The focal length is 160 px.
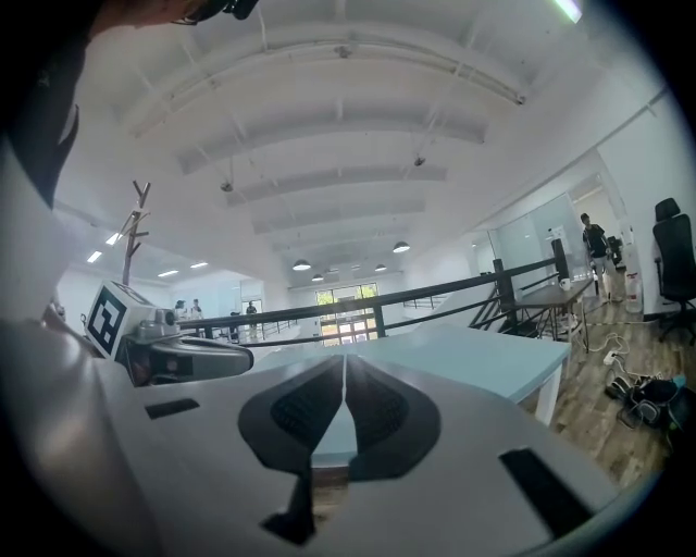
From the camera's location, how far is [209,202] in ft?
9.936

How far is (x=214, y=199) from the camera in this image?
3.124 metres

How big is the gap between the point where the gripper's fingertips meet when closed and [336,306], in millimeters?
1099

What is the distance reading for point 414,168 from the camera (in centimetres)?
350.1

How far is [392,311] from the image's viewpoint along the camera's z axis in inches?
264.58

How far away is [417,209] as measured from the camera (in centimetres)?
491.9

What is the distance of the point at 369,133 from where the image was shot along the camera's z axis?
240.7 centimetres

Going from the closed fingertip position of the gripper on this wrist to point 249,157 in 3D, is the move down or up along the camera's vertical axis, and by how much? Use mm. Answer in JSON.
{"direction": "up", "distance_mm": 2286}

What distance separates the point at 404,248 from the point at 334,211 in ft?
8.076

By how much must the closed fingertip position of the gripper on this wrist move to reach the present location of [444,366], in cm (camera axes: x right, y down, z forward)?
(35.3, 26.8, 38.6)

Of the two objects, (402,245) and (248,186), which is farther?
(402,245)

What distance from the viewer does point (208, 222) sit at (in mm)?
3253

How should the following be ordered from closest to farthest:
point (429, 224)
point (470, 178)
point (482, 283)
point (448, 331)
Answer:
point (448, 331) < point (482, 283) < point (470, 178) < point (429, 224)

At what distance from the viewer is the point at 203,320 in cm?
115.6

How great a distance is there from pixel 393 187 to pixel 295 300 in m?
5.617

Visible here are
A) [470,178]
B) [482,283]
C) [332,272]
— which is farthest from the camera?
[332,272]

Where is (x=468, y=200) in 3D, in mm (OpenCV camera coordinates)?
(2899, -1806, 3211)

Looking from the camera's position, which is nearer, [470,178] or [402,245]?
[470,178]

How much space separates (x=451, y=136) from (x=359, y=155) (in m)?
1.903

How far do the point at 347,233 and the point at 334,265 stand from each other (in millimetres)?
1628

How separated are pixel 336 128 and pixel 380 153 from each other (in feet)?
4.169

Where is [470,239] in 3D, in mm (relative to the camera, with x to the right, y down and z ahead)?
(3523, -1035, 4003)

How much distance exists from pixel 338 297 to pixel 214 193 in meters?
5.631

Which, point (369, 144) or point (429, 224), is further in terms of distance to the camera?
point (429, 224)

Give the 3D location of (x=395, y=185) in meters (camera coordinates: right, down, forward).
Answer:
(1.311, -2.468, 4.051)

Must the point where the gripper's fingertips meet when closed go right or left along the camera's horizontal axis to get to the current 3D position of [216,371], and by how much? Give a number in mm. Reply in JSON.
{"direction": "left", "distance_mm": 123}

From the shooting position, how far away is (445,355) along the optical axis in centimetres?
57.5
